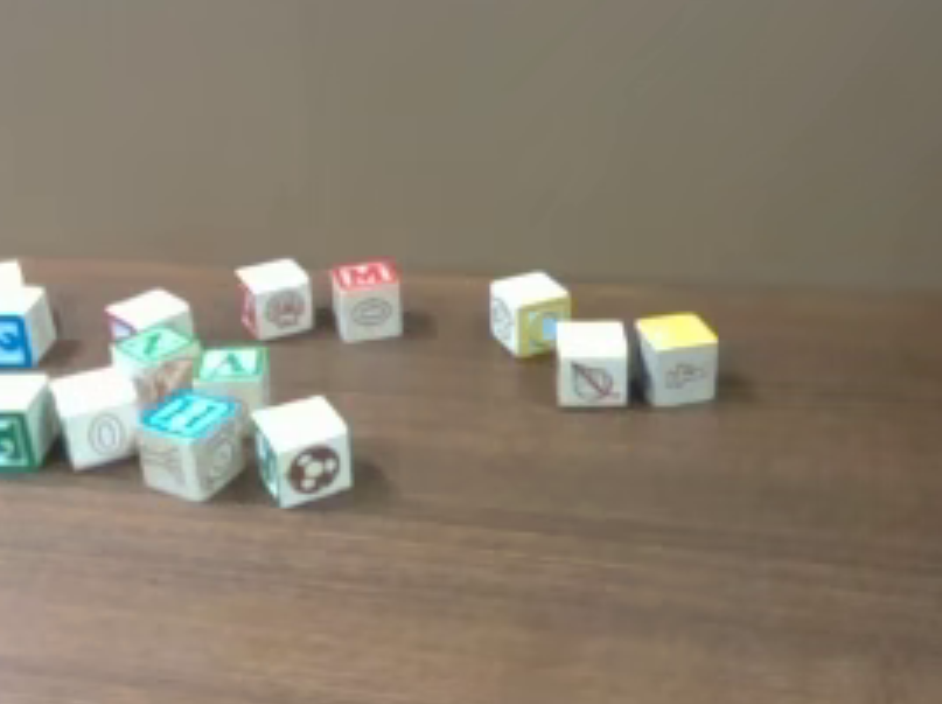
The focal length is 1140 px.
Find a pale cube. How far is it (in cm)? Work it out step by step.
Location: (92, 397)
Edge pixels: (88, 371), (110, 459)
Apparent span = √((110 − 88)² + (459 − 371)²) = 91 px
Actual span ≈ 3.8 cm
Depth = focal length × actual span ÷ apparent span = 1140 × 3.8 ÷ 91 = 47.6 cm
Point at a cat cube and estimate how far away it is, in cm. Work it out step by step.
Location: (194, 425)
Edge pixels: (138, 446), (243, 446)
Apparent span = 243 − 138 = 105 px
Actual span ≈ 4.1 cm
Depth = focal length × actual span ÷ apparent span = 1140 × 4.1 ÷ 105 = 44.5 cm
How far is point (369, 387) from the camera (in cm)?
53.2
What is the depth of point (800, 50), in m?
0.573
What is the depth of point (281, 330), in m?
0.578
